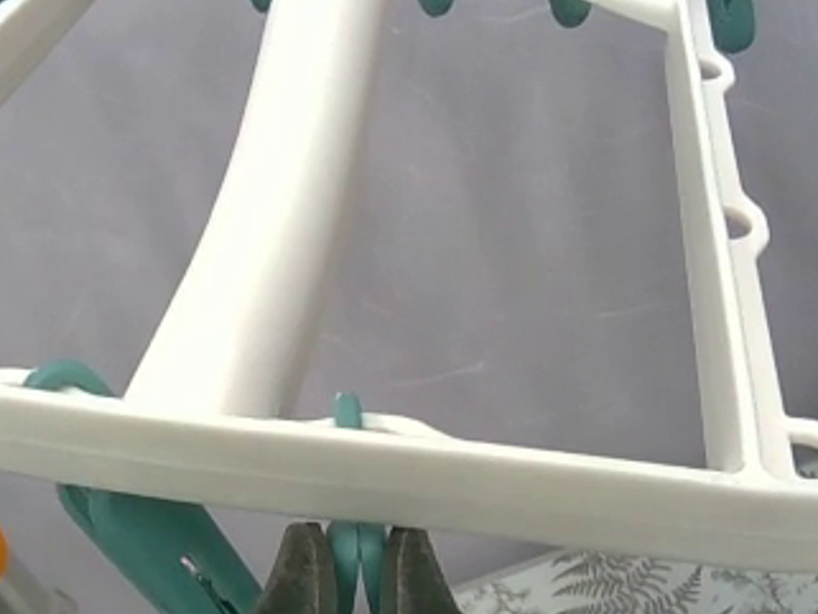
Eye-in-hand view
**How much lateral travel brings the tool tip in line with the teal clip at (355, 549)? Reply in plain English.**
Probably 0.1 cm to the left.

